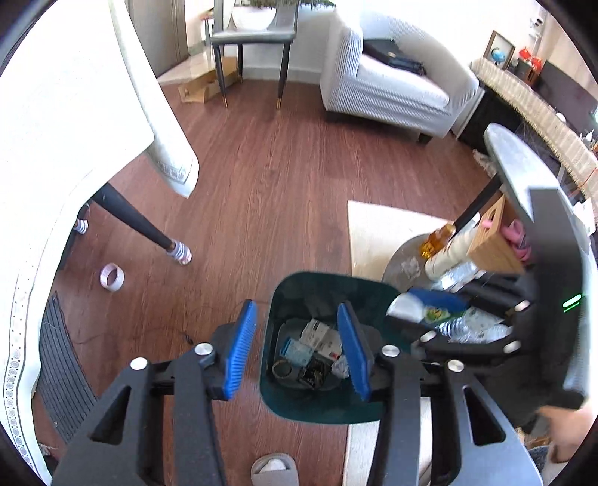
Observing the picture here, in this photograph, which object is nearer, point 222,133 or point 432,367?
point 432,367

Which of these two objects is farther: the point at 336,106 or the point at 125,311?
the point at 336,106

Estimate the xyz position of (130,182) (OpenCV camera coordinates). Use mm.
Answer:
(-705, -276, 754)

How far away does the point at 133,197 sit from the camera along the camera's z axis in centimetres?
71.9

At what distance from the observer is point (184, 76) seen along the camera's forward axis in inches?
52.06

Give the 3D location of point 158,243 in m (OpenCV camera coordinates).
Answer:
(-0.342, -0.009, 0.492)

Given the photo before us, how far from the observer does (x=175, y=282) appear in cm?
59.5

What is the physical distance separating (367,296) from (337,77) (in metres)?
0.881

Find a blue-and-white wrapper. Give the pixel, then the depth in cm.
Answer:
(407, 307), 17.7 cm

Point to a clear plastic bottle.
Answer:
(470,329)

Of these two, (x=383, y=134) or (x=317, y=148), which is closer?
(x=317, y=148)

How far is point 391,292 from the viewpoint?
35.2 centimetres

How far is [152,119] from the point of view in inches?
9.20

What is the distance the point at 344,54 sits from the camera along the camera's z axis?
0.651 meters

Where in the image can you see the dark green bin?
(296,406)

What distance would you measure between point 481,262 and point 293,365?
0.474 metres

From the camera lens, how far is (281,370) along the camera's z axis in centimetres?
51.4

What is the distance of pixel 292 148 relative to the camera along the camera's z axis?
2.980 feet

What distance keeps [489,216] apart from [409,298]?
1.029 feet

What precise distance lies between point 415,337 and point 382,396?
9.7 cm

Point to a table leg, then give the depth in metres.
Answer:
(134, 220), 0.384 metres
